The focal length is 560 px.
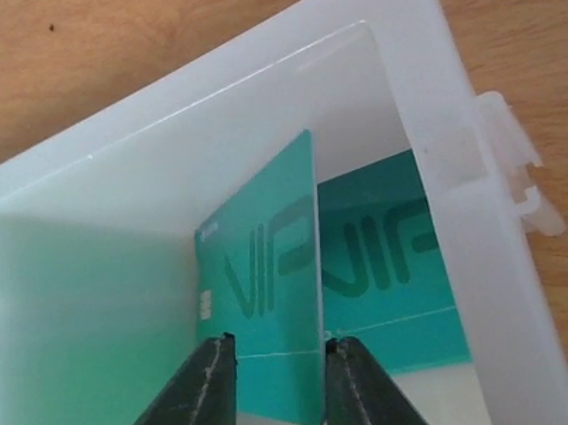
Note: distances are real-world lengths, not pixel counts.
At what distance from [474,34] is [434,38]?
86 millimetres

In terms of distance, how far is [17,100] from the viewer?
0.26 metres

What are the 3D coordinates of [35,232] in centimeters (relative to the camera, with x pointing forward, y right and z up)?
(13.7, -6.1, -0.5)

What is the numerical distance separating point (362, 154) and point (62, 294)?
0.08m

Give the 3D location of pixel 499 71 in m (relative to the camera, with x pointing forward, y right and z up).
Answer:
(0.148, 0.058, 0.038)

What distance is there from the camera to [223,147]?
119 millimetres

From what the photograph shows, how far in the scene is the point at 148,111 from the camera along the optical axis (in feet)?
0.34

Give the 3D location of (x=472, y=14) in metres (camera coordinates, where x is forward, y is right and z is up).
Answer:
(0.153, 0.053, 0.056)

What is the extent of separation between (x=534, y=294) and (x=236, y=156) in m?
0.07

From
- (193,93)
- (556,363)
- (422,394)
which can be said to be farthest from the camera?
(422,394)

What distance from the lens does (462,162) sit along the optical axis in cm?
7.4

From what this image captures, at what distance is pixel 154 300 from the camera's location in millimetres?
166

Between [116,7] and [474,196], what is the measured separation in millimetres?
205

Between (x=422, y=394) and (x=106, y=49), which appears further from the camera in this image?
(x=106, y=49)

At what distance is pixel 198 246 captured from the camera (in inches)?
7.11

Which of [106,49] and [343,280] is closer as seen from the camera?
[343,280]

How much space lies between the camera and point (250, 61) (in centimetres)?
9.4

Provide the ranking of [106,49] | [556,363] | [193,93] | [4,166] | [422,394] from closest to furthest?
1. [556,363]
2. [193,93]
3. [4,166]
4. [422,394]
5. [106,49]

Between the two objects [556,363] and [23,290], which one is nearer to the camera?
[556,363]

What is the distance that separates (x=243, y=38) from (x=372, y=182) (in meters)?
0.07

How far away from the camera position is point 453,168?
0.245 feet

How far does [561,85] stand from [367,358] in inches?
3.84

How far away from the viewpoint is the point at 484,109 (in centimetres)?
7.5
